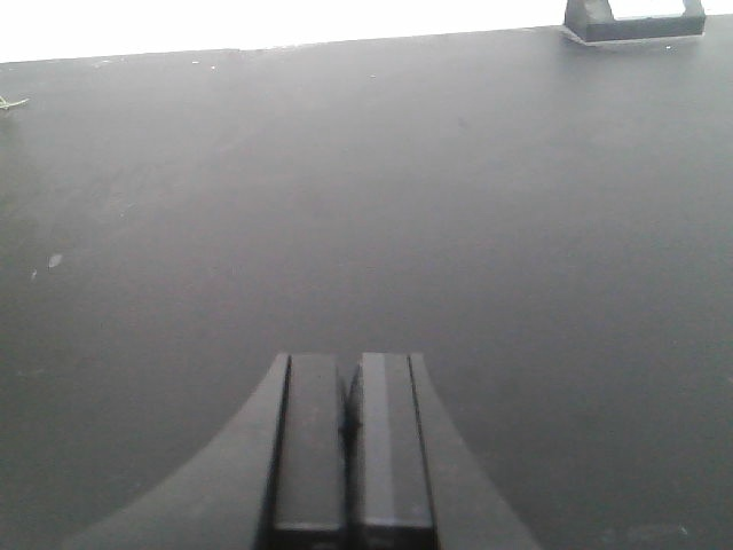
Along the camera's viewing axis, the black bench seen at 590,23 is 71.2 centimetres out.
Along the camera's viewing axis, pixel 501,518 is 7.1 centimetres out.
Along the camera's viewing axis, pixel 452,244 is 37.7 centimetres out.
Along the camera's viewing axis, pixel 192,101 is 64.8 centimetres out.
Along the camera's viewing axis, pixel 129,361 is 30.6 centimetres out.
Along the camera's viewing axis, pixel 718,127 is 49.4 centimetres out.
